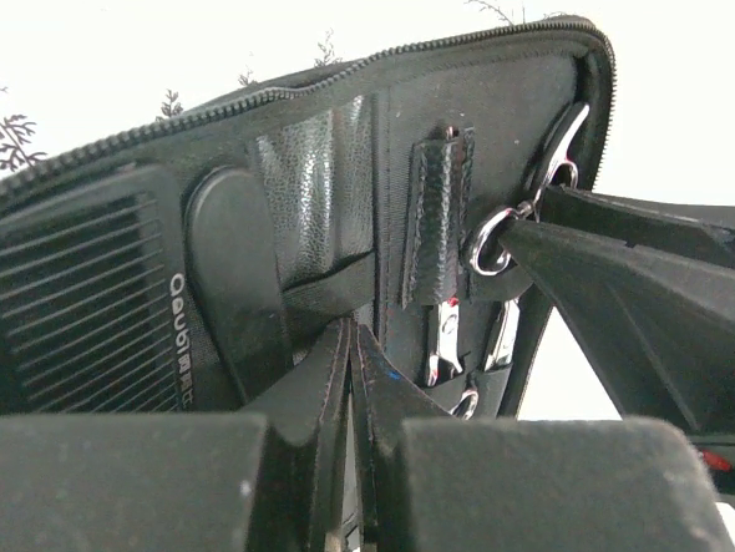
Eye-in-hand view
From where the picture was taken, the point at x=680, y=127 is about 0.252 m away.
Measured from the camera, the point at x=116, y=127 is 0.087 m away.
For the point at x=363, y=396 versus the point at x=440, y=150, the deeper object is the point at x=440, y=150.
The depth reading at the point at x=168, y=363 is 0.101 m.
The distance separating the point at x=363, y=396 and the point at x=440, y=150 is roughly 0.070 m.
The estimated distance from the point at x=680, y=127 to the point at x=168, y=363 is 0.269 m.
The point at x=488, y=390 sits 0.220 m from the camera.
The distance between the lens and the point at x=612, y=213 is 0.154 m.
